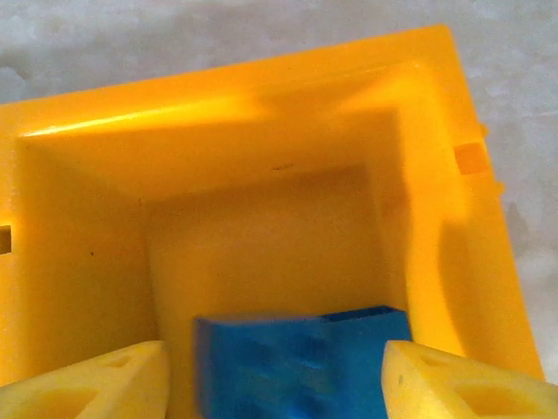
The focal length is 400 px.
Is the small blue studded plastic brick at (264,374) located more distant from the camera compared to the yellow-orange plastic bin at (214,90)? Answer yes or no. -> yes
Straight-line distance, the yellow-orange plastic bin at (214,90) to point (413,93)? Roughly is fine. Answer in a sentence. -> Measured in 3D, the distance from the yellow-orange plastic bin at (214,90) to point (413,93) is 5 centimeters.
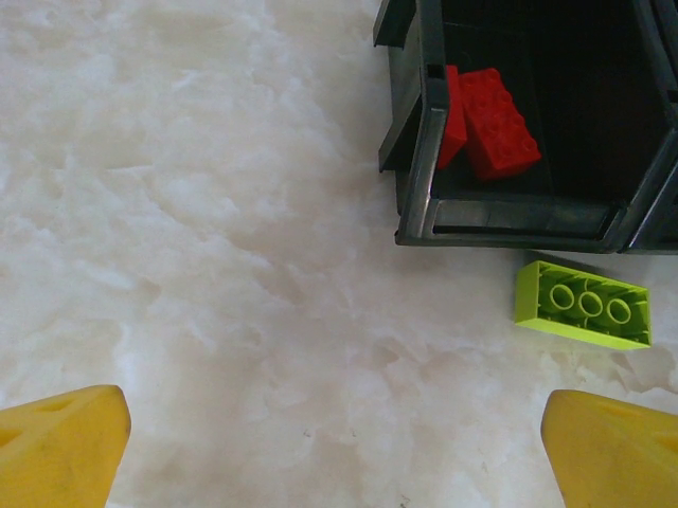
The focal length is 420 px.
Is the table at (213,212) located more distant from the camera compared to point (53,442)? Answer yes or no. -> yes
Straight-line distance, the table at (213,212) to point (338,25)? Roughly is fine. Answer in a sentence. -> Measured in 3D, the distance from the table at (213,212) to point (338,25) is 15 centimeters.
